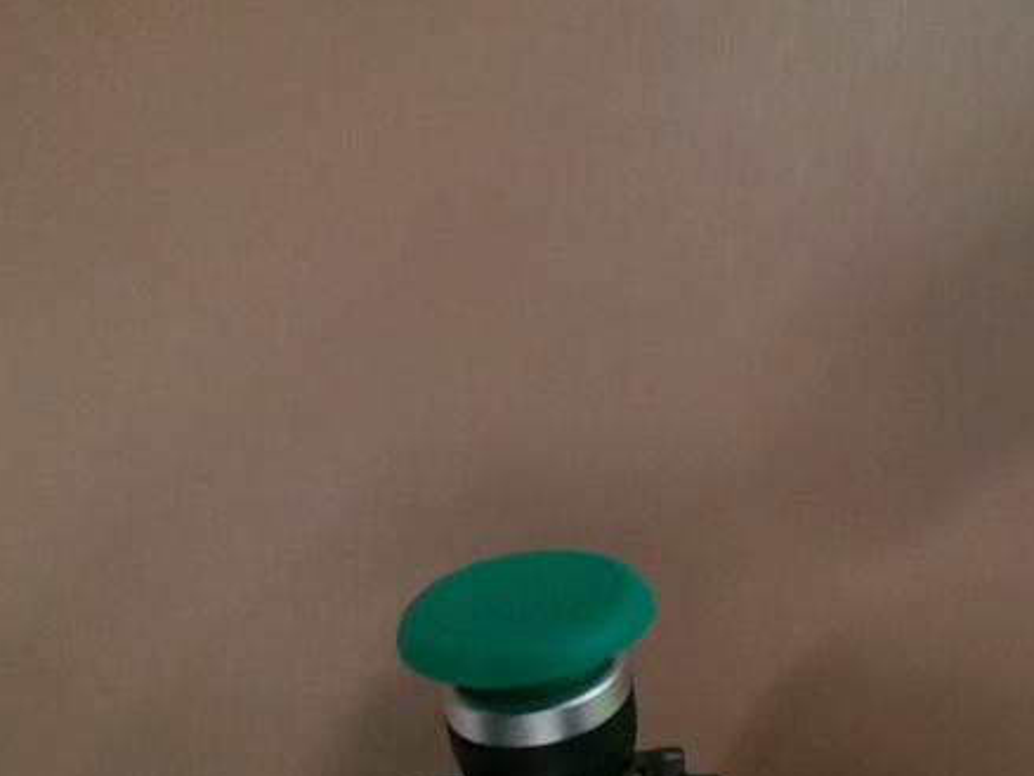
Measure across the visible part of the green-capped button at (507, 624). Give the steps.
Physical size: about 3.8 cm
Opposite edges: (400, 646), (650, 596)
Apparent size = sqrt((650 - 400)^2 + (646 - 596)^2) = 255 px
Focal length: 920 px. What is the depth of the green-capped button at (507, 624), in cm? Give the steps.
Distance = focal length * physical size / apparent size = 920 * 3.8 / 255 = 13.7 cm
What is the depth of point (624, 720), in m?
0.143
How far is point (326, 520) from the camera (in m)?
0.297
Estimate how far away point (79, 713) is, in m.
0.314
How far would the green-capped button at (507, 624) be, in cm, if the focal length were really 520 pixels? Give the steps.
Distance = focal length * physical size / apparent size = 520 * 3.8 / 255 = 7.7 cm
